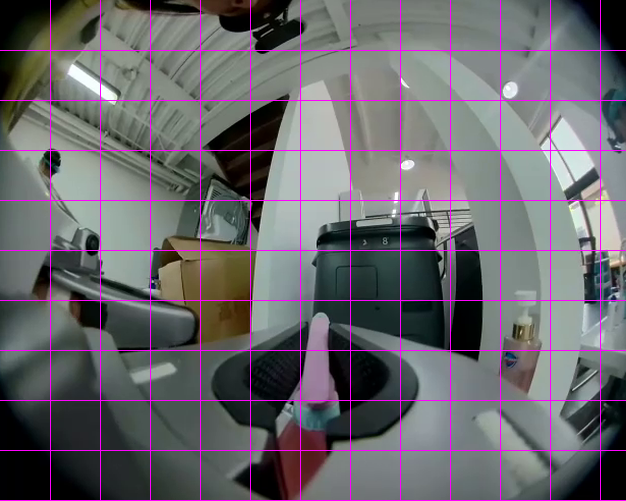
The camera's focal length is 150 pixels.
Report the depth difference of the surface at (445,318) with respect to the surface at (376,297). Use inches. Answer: The range offset of the surface at (445,318) beyond the surface at (376,297) is 4 in.
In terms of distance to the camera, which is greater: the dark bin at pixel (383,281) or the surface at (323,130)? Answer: Comparing the surface at (323,130) and the dark bin at pixel (383,281), the more distant object is the surface at (323,130).
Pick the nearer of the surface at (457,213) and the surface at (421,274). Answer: Comparing the surface at (457,213) with the surface at (421,274), the nearer to the camera is the surface at (421,274).
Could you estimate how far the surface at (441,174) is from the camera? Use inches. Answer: The surface at (441,174) sits 179 in from the camera.
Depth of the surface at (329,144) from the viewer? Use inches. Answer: The camera is separated from the surface at (329,144) by 63 in.
